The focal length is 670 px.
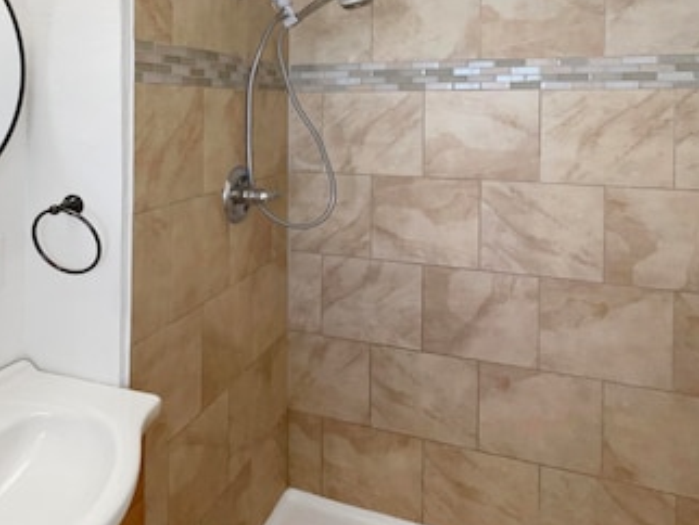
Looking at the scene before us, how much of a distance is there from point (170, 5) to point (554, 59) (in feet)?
4.01

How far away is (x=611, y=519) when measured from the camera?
2.31 m

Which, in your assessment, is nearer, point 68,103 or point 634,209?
point 68,103

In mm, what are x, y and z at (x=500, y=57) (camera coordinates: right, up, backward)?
(456, 650, -2250)

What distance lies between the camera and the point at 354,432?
2.51m

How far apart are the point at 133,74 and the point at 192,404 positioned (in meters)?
0.89

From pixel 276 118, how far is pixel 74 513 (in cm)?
156

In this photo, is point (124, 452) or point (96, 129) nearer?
point (124, 452)

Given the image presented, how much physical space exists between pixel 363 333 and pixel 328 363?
179 millimetres

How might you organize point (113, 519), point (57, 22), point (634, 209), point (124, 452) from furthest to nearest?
point (634, 209) → point (57, 22) → point (124, 452) → point (113, 519)

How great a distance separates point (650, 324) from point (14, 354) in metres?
1.84

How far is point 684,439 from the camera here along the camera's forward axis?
2232 mm

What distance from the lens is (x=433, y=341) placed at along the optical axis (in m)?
2.40

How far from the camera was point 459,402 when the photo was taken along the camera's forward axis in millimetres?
2401

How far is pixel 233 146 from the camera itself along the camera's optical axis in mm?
1983

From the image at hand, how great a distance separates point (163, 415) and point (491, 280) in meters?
1.20

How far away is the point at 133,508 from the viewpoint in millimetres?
1317

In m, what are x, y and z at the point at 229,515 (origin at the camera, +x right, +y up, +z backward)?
(-0.39, -0.81, -2.08)

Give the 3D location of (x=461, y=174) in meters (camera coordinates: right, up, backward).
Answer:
(0.35, 0.29, -2.32)

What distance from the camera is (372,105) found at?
7.74 feet

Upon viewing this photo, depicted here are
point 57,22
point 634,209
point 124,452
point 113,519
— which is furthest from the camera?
point 634,209

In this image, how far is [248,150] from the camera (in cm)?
202

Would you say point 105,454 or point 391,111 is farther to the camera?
point 391,111
